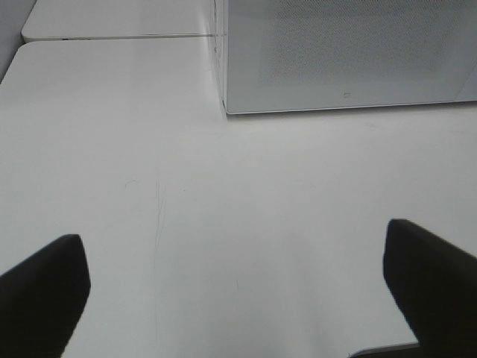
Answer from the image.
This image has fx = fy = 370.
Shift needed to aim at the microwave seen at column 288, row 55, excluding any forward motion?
right 7.2 centimetres / up 3.3 centimetres
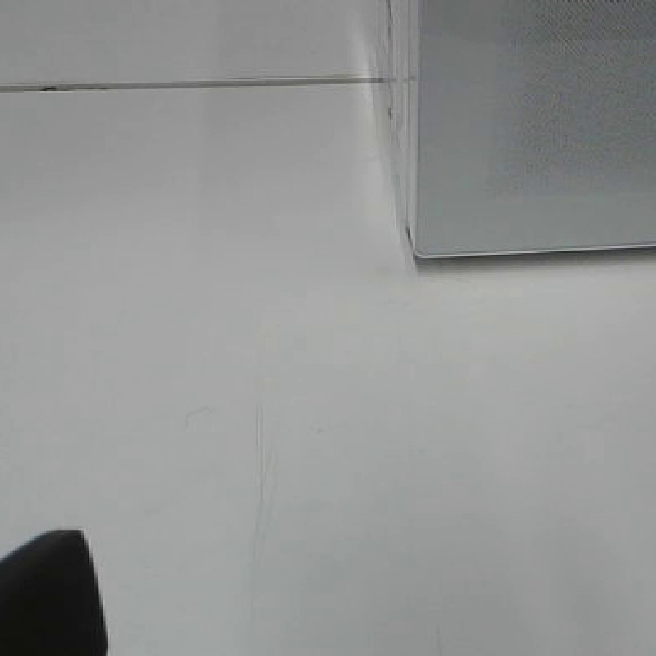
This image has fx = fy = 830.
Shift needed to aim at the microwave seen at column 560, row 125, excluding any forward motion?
right 7.3 centimetres / up 3.4 centimetres
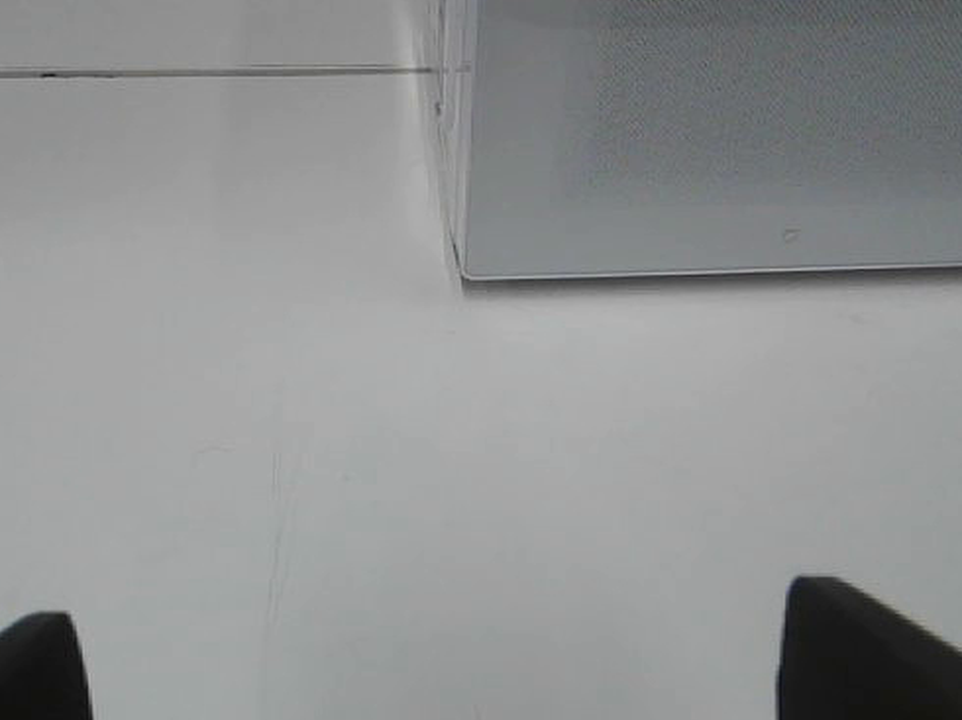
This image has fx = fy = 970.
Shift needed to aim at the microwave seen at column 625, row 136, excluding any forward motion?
right 9.5 centimetres / up 3.7 centimetres
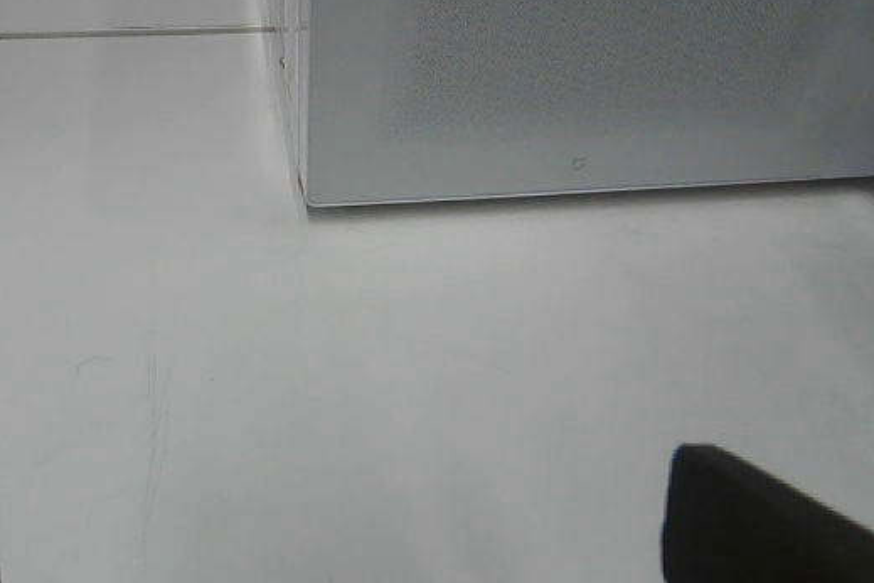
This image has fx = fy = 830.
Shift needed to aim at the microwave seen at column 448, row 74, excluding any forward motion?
right 7.2 centimetres / up 3.3 centimetres
